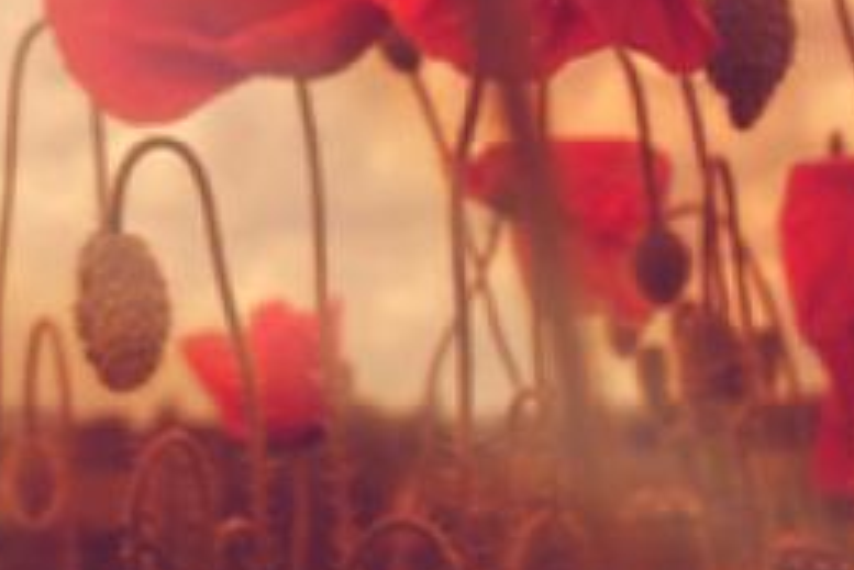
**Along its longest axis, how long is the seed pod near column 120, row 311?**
0.7 inches

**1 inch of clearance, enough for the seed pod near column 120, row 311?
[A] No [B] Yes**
[B]

